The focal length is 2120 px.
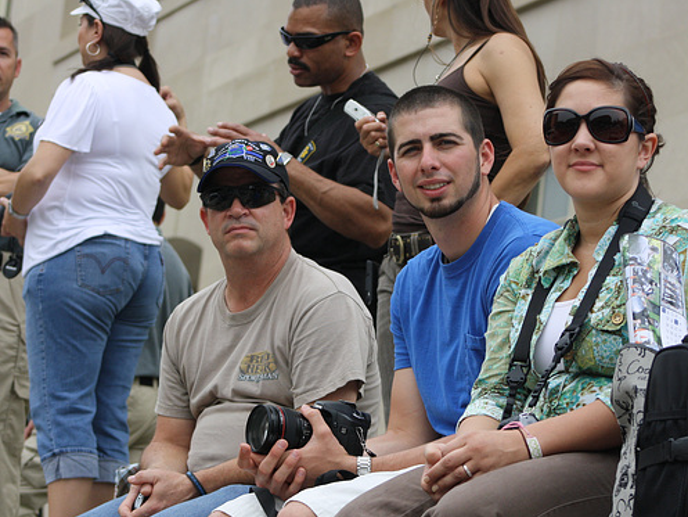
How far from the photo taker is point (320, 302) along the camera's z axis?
725cm

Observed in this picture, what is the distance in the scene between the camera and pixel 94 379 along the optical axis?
8764mm

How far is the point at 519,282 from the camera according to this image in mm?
6023

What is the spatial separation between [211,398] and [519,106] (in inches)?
60.3

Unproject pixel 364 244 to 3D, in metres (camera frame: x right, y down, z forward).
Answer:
(0.09, -0.06, 8.78)

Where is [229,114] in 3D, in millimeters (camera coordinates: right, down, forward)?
(-958, -1201, 17737)

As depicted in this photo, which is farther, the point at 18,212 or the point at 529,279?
the point at 18,212

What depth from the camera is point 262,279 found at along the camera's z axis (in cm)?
760

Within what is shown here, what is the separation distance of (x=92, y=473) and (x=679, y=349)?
178 inches

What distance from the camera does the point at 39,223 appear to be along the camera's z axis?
9.04m

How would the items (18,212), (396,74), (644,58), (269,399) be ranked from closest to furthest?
(269,399) < (18,212) < (644,58) < (396,74)

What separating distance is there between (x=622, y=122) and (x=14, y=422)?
4.99 metres

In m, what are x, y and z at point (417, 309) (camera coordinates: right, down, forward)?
(0.24, 0.17, 6.86)

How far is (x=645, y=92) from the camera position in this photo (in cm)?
581

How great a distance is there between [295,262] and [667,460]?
337 cm

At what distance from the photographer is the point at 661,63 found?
11.0 meters

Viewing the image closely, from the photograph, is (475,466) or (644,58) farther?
(644,58)

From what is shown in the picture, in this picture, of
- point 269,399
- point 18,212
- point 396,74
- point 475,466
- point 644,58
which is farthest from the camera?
point 396,74

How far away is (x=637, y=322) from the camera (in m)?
4.94

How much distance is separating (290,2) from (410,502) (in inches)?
454

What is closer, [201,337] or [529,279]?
[529,279]

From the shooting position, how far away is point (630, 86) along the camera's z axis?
18.9 ft

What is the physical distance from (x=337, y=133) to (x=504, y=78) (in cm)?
142
